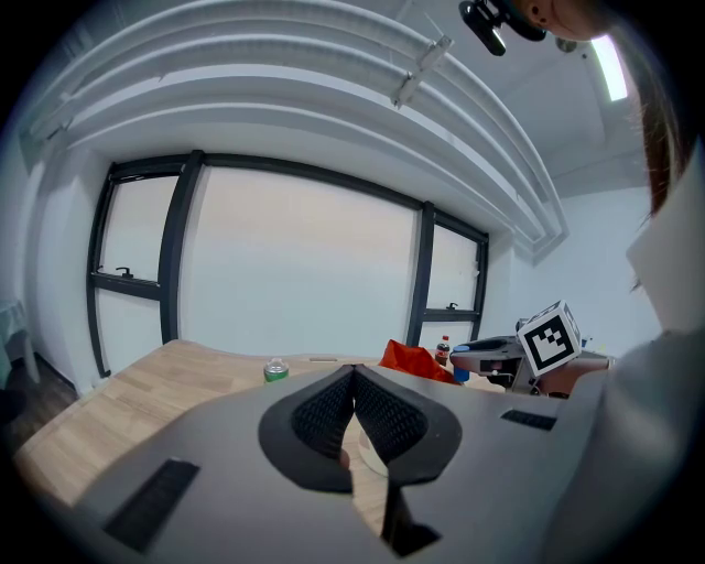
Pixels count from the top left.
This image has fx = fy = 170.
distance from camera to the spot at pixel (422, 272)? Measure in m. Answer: approx. 1.197 m
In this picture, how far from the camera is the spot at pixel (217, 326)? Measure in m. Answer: approx. 0.844 m
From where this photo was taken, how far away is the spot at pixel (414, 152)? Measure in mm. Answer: approx. 849 mm
